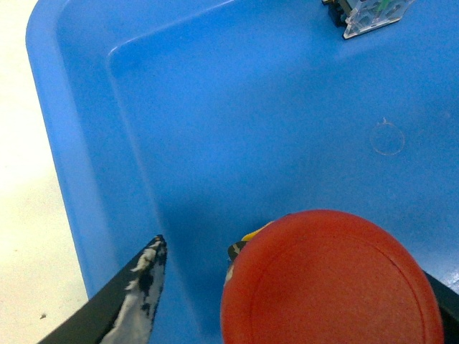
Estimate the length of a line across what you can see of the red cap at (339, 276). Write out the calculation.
Physical size ~ 3.8 cm
Edges: (232, 276), (426, 276)
Apparent size = 426 - 232 = 194 px
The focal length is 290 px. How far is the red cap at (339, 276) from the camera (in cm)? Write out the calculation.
Distance from the camera = focal length * physical size / apparent size = 290 * 3.8 / 194 = 5.7 cm
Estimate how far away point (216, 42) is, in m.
0.15
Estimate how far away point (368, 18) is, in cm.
13.9
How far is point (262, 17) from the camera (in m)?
0.16
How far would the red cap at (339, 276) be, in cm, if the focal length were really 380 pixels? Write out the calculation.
Distance from the camera = focal length * physical size / apparent size = 380 * 3.8 / 194 = 7.4 cm
